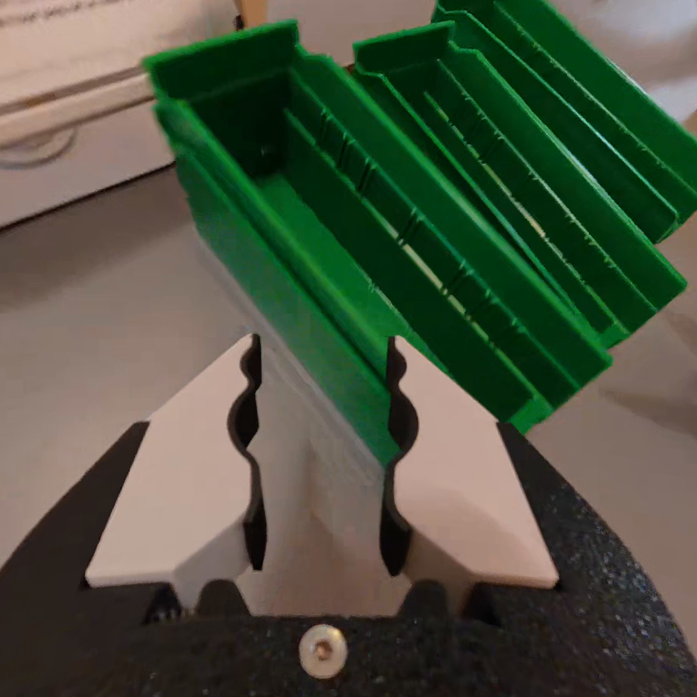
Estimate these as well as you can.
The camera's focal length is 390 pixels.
Q: From where the camera sits, does the spot at (x=292, y=606) lie nearer than the spot at (x=467, y=140)? True or false?
A: True.
Q: The spot at (x=300, y=553): less than 100 millimeters from camera? True or false?
A: False.
Q: What's the depth to the spot at (x=521, y=456)? Use a full sentence.
A: Looking through the camera, the spot at (x=521, y=456) is about 85 millimeters away.
Q: Could you figure out which of the spot at (x=367, y=410) and the spot at (x=652, y=537) is farther away? Use a full sentence.
A: Of the two, the spot at (x=367, y=410) and the spot at (x=652, y=537), the farther is the spot at (x=652, y=537).
Q: depth of the spot at (x=94, y=245)
Use a full sentence.
A: The distance from the camera to the spot at (x=94, y=245) is 305 millimeters.
